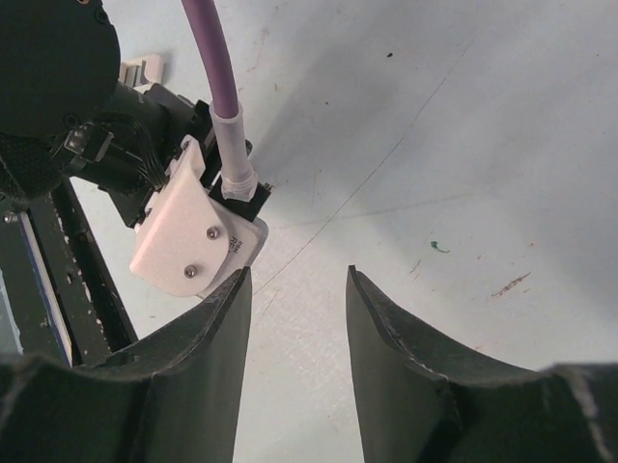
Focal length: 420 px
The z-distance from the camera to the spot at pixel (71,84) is 13.1 centimeters.
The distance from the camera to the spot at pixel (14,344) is 46.0 centimeters.
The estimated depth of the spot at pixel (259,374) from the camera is 30.7 centimeters.
